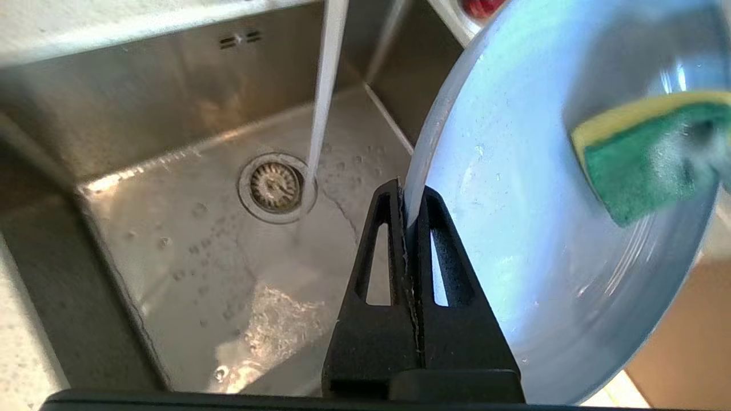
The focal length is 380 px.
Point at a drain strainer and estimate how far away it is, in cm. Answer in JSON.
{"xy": [270, 180], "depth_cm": 58.3}
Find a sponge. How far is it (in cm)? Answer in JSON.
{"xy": [651, 146], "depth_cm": 18.0}
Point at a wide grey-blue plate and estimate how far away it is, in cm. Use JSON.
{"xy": [582, 277], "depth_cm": 20.8}
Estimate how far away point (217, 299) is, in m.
0.500
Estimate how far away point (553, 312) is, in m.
0.204
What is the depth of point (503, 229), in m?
0.175
